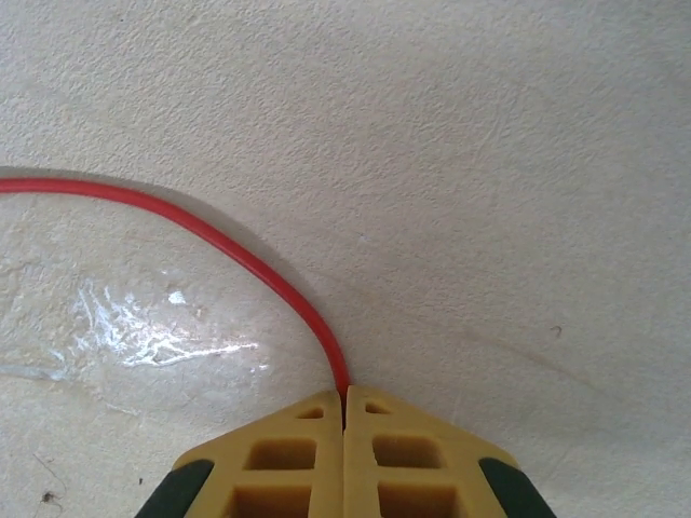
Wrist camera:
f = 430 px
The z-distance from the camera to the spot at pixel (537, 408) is 9.0 centimeters.
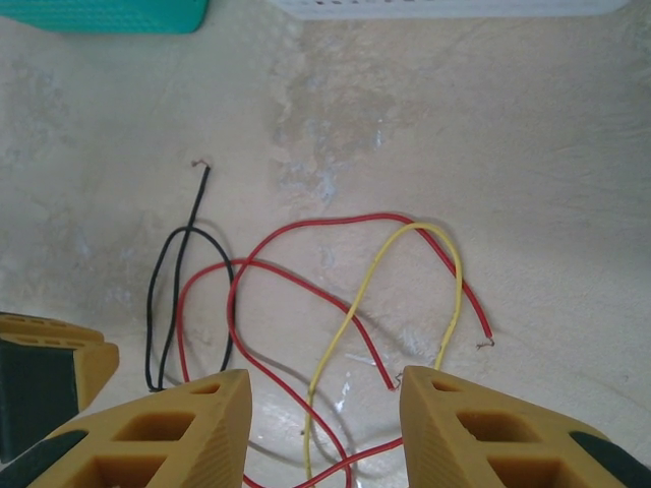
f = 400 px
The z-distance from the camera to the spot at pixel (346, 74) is 25.6 centimeters.
